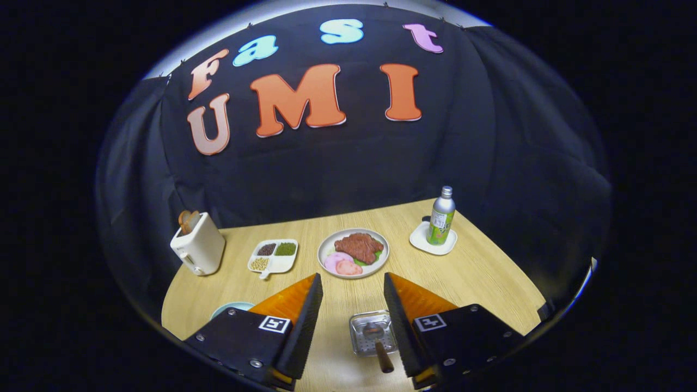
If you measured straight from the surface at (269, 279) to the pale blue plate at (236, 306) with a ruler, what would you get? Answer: approximately 153 mm
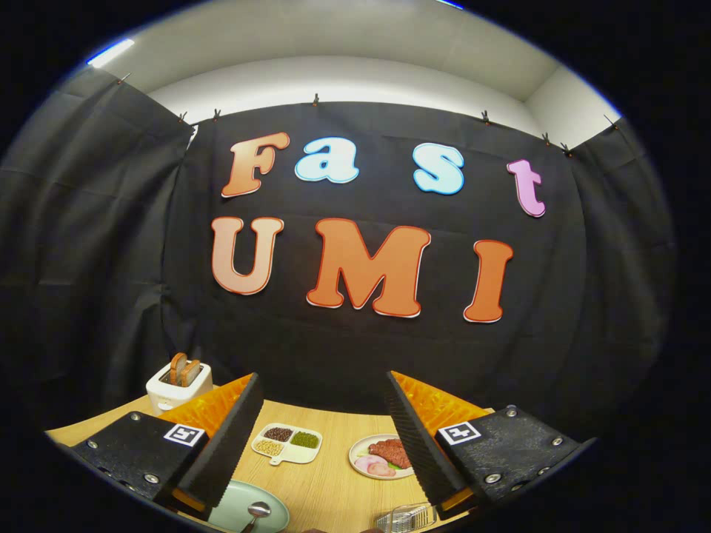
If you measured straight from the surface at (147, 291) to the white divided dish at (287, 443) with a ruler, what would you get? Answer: approximately 871 mm
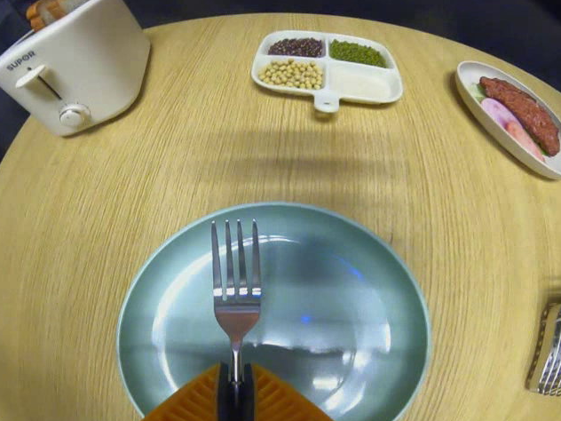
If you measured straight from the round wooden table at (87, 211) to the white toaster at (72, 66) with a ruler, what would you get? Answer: approximately 185 mm
